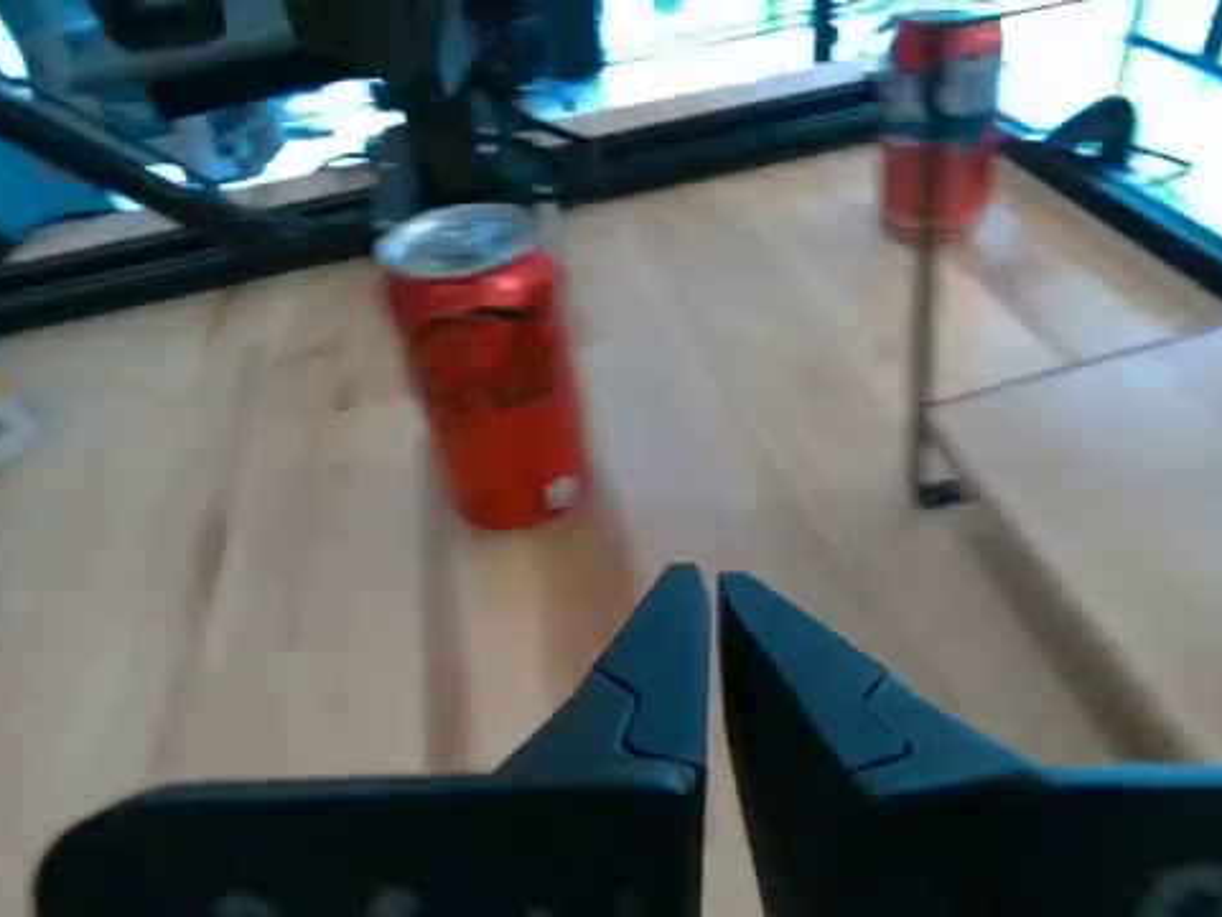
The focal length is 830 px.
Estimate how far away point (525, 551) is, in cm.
34.7
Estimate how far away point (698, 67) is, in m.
3.237
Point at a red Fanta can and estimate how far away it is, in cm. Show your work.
Pixel: (935, 47)
Edges: (884, 122), (994, 125)
Apparent span = sqrt((994 - 884)^2 + (125 - 122)^2) = 110 px
True span ≈ 5.7 cm
Depth = focal length * true span / apparent span = 830 * 5.7 / 110 = 43.0 cm
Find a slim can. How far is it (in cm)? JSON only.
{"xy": [472, 271], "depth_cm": 27.8}
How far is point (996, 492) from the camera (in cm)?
27.8
